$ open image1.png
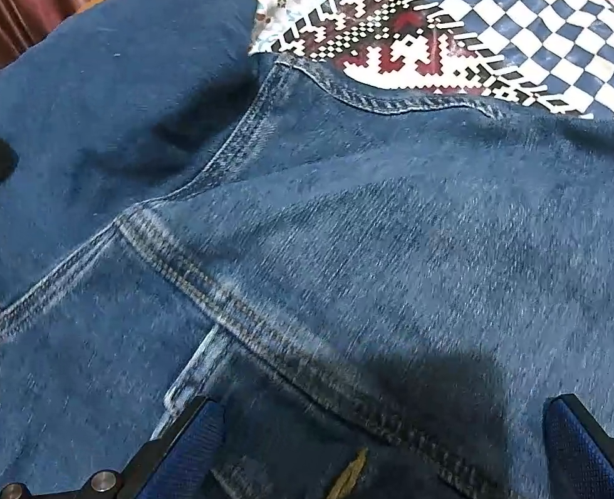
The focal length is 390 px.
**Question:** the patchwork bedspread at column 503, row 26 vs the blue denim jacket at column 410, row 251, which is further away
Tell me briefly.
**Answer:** That's the patchwork bedspread.

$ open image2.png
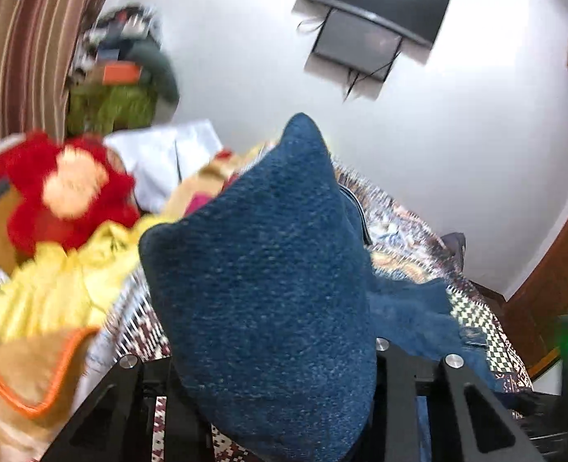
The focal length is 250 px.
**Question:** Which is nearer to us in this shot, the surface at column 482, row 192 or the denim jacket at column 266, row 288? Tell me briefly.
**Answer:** That would be the denim jacket at column 266, row 288.

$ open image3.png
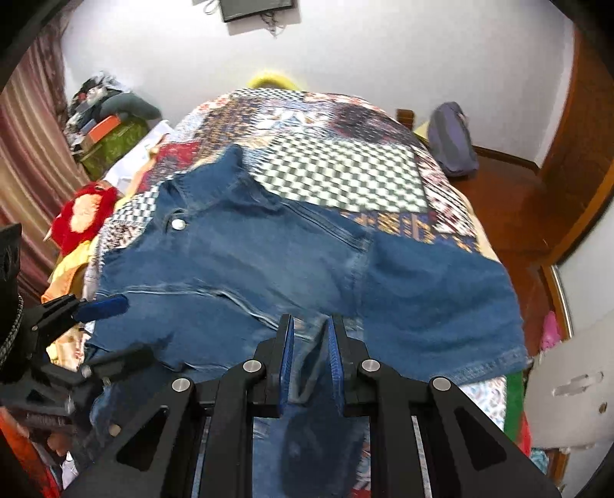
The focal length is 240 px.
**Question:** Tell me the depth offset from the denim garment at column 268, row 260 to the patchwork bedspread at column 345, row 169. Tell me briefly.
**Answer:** Depth difference is 9.7 cm.

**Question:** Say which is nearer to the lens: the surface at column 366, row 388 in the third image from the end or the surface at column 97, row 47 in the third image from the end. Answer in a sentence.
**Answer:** The closer one is the surface at column 366, row 388 in the third image from the end.

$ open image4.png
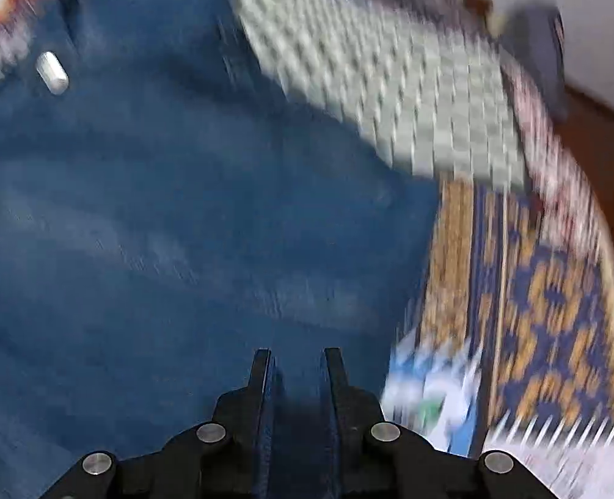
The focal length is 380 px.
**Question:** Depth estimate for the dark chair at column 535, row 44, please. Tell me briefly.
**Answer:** About 98.3 cm.

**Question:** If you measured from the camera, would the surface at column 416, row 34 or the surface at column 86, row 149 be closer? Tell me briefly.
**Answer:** The surface at column 86, row 149 is nearer the lens.

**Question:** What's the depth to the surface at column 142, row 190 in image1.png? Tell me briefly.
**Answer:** It's about 15.9 cm away.

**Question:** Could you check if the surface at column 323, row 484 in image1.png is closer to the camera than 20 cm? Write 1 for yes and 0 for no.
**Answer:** 1

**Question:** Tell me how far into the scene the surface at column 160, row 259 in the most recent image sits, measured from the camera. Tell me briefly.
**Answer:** 17.9 cm from the camera.

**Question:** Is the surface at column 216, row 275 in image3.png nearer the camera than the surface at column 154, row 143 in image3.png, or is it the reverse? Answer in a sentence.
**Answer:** The surface at column 216, row 275 in image3.png is the nearer one.

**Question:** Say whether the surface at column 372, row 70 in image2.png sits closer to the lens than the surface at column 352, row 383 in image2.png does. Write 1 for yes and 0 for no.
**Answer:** 0

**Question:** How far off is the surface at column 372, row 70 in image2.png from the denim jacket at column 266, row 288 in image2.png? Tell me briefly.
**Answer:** Around 134.1 cm.

